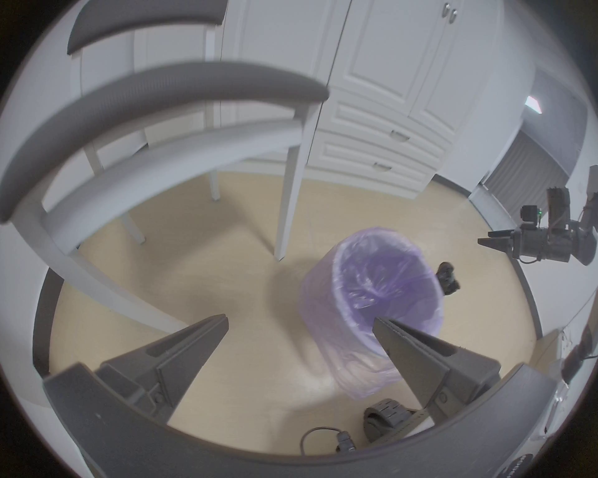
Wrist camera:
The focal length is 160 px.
Between the point at (x=442, y=277) and the point at (x=168, y=158), the one lying at greater depth is the point at (x=442, y=277).
The point at (x=196, y=339) has a depth from the camera of 6.1 centimeters.
As for the point at (x=417, y=183) and the point at (x=218, y=253), the farther away is the point at (x=417, y=183).
